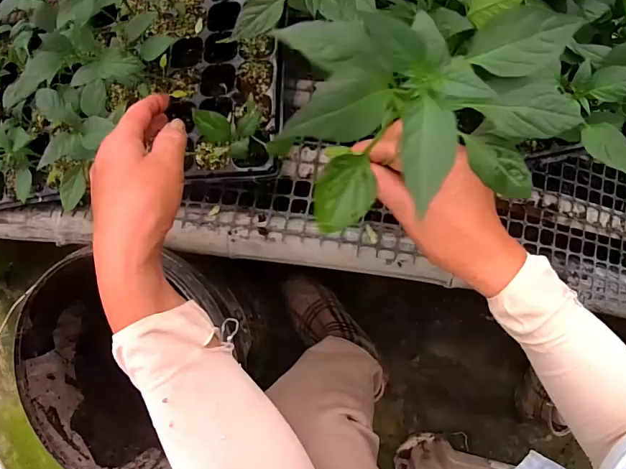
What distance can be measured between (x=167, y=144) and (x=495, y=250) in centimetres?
23.6

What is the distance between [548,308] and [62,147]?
402 mm

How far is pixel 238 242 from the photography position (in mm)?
510

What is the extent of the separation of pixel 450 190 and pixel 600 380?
0.18m

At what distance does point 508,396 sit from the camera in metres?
0.75

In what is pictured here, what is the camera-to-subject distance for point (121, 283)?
240 mm

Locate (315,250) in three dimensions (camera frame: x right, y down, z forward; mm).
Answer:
(3, 19, 500)

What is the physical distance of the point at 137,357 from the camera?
0.786 ft

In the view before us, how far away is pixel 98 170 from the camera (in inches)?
10.57

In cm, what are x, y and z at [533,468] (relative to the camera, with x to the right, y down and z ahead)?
(25.5, 26.7, 41.4)

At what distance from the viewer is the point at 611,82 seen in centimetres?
23.5

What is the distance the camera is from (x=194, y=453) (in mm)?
237

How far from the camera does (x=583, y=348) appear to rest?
26.8 cm

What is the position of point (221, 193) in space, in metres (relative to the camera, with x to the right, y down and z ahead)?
(-0.109, -0.051, 0.519)

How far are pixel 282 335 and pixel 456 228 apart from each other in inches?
21.61

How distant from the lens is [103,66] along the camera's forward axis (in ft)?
1.07
